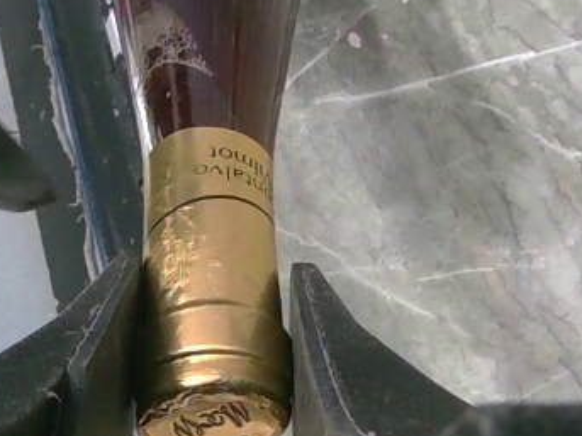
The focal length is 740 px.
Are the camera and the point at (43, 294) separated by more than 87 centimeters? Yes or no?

No

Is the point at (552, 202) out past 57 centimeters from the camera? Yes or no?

No

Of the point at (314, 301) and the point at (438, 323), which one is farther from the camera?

I'd go with the point at (438, 323).

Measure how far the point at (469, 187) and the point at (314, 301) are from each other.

That's roughly 17.7 centimeters.

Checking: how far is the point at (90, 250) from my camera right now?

Roughly 42.8 centimeters.

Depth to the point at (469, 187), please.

It's about 28.1 centimeters away.

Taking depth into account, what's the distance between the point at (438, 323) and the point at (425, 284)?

Around 1.6 centimeters.

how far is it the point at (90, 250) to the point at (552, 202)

Straight line: 26.9 centimeters.

